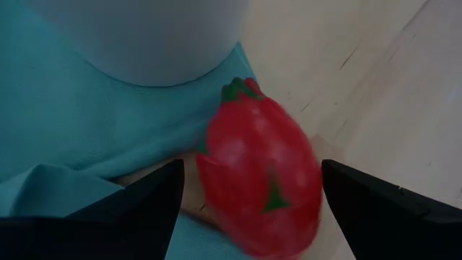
How far off is the red toy fruit at (x=260, y=180) from the hand's fingertips (millimetres)?
Answer: About 30 mm.
